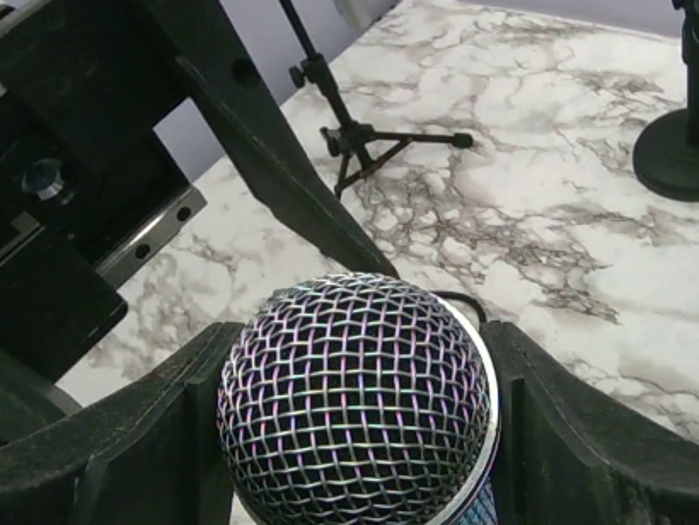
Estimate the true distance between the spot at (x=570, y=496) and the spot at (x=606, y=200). Straight line: 22.1 inches.
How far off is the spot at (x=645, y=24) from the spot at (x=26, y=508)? Roughly 31.5 inches.
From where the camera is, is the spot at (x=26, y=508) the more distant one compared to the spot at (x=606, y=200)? no
